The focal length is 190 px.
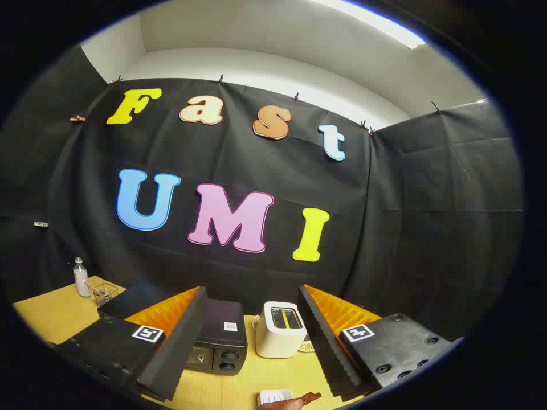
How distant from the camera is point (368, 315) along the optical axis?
82 mm

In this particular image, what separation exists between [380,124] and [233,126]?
1262 millimetres

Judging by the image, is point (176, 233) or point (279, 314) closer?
point (279, 314)

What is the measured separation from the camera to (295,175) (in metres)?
0.943

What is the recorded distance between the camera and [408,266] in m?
0.736

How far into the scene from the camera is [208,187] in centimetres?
79.7

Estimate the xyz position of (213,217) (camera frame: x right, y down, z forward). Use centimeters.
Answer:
(-26.0, 6.1, 78.8)

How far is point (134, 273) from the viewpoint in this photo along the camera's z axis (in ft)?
2.095

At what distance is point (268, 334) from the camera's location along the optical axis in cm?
36.2

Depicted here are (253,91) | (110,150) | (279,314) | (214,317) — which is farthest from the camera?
(253,91)

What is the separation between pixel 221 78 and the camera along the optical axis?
0.948m

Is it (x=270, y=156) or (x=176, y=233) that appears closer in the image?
(x=176, y=233)

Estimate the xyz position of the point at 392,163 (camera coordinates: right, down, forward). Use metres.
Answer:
(0.791, -0.319, 1.017)

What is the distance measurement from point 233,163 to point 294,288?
2.508 feet

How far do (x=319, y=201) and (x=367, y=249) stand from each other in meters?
0.440

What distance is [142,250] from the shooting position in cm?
67.2

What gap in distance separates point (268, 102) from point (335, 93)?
679mm

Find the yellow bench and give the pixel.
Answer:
(53,319)
